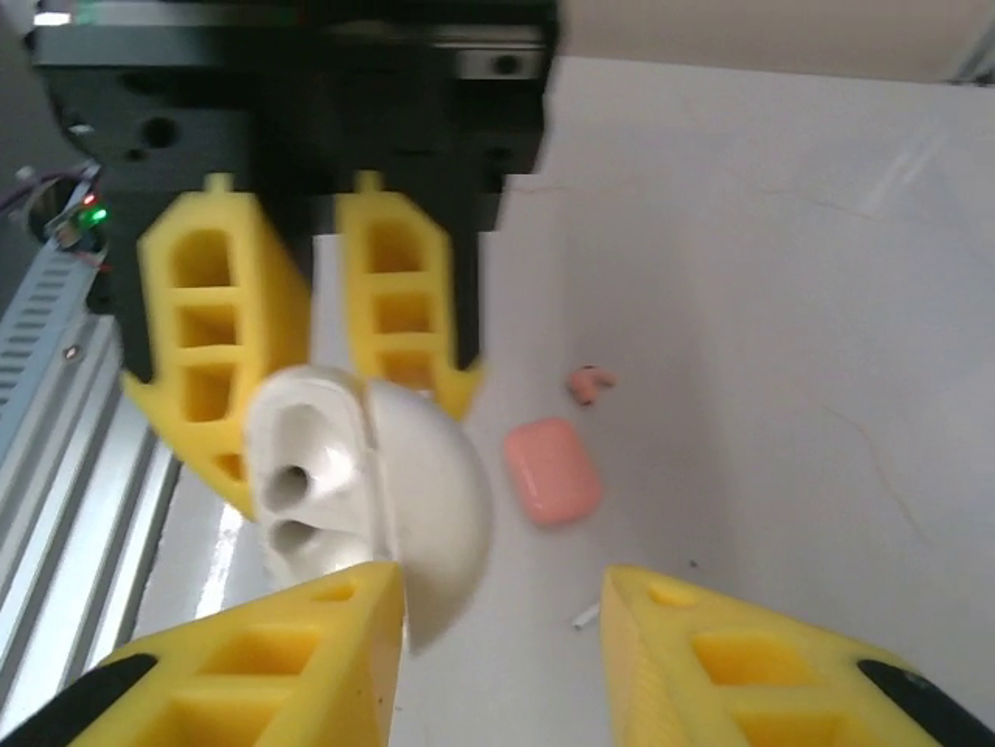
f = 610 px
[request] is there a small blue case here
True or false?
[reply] false
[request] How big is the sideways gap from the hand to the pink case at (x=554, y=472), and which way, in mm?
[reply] 29 right
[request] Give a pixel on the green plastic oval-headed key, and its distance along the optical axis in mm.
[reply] not in the image
